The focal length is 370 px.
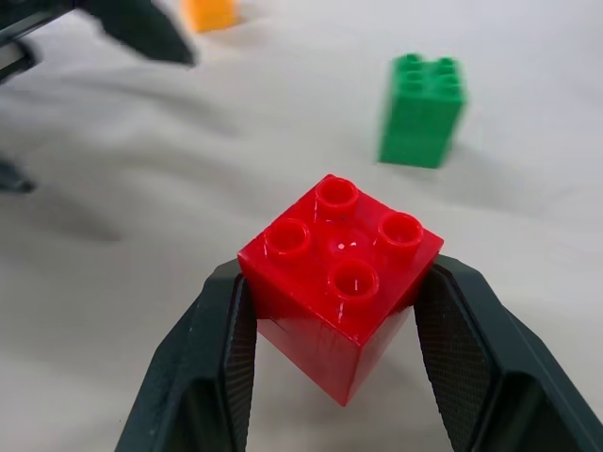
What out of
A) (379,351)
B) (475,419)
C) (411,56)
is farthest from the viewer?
(411,56)

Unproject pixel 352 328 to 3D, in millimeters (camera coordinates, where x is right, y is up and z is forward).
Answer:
(11, -20, 71)

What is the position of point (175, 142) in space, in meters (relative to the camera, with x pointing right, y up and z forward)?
(-0.060, 0.041, 0.183)

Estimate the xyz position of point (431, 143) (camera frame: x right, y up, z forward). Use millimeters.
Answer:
(59, 36, 163)

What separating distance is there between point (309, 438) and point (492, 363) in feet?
0.142

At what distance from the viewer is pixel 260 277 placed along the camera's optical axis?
0.262 feet

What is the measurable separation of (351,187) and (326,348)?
3.7 cm

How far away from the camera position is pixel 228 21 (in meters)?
0.257

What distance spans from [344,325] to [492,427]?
30 mm

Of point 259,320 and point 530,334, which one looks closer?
point 530,334

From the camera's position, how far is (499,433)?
63 mm

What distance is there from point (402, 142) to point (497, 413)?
0.125m

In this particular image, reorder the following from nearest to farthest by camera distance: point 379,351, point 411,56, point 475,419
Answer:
1. point 475,419
2. point 379,351
3. point 411,56

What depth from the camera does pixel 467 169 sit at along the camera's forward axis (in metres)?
0.170

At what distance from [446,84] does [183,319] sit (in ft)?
0.458

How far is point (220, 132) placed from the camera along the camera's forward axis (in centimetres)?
18.8

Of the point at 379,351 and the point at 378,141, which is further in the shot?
the point at 378,141

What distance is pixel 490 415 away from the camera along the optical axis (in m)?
0.062

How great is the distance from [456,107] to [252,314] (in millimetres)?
118

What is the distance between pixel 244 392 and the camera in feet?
0.240

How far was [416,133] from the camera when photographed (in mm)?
160

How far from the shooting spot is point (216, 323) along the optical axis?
0.226ft
